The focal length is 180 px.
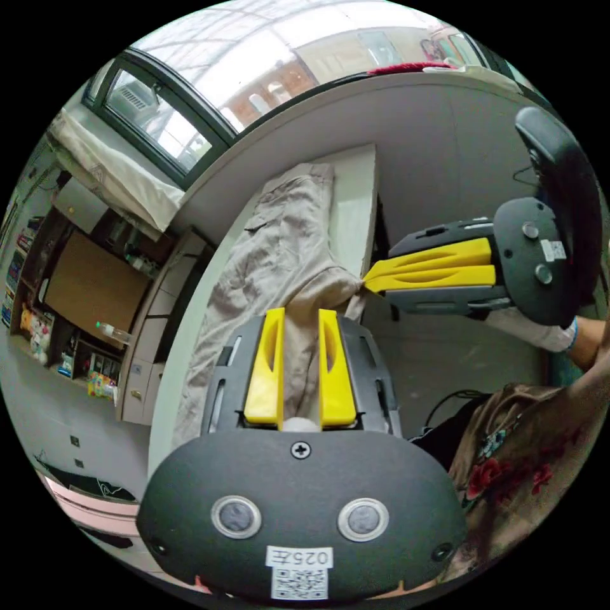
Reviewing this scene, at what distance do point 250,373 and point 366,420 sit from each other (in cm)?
5.2

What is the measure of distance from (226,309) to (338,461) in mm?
319

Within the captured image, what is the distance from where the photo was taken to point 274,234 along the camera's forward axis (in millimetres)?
320

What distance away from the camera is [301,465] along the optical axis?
4.1cm

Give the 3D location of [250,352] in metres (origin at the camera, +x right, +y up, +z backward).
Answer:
(-0.029, -0.020, -0.084)

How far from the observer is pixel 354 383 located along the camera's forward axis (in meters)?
0.07

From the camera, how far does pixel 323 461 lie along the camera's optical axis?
4.1cm

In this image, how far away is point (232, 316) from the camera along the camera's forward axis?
307mm

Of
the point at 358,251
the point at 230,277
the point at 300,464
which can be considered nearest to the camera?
the point at 300,464

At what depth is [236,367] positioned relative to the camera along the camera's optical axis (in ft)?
0.25

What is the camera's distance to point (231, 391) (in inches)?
2.63

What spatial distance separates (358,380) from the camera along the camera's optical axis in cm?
7.2

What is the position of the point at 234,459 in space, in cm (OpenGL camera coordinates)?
(-2.2, -4.5, -4.0)

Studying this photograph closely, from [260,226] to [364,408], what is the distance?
0.40 metres

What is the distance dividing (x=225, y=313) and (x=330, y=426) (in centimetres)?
30.5

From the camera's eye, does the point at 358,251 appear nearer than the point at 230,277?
Yes

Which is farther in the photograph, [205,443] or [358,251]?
[358,251]

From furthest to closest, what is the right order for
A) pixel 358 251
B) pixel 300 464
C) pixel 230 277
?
1. pixel 230 277
2. pixel 358 251
3. pixel 300 464

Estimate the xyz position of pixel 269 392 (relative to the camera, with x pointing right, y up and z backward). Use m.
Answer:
(-0.016, -0.033, -0.068)

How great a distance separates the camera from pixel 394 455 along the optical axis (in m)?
0.04

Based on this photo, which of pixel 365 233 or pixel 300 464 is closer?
pixel 300 464

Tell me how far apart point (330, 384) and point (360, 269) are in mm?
179

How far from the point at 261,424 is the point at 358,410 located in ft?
0.12
